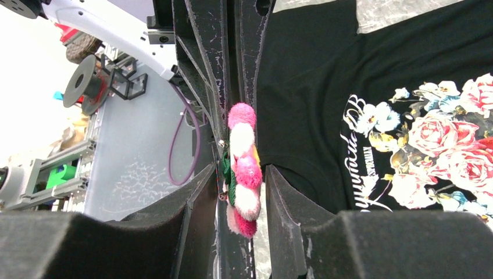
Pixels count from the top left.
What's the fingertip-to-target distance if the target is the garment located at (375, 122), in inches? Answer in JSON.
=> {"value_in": 12.3}
